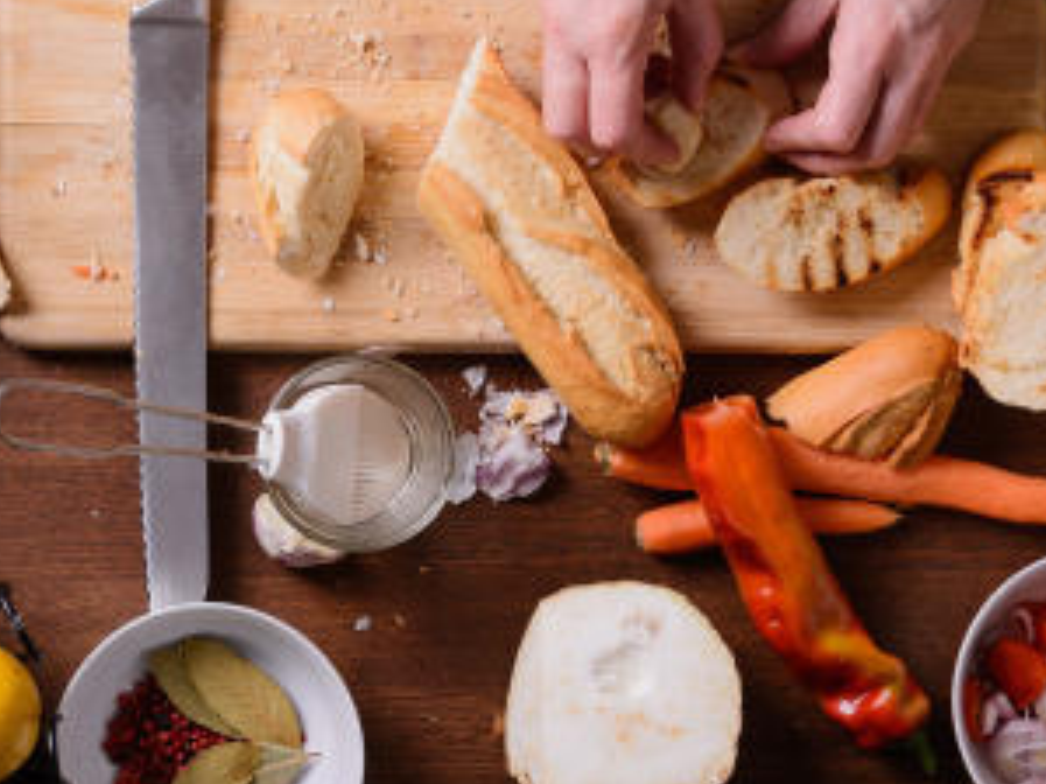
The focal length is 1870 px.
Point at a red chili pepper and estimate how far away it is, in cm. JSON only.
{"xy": [792, 579], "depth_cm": 78.1}
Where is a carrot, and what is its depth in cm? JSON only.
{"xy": [872, 481], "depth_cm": 80.0}
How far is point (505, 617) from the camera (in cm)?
81.2
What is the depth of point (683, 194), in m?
0.793
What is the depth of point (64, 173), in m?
0.804
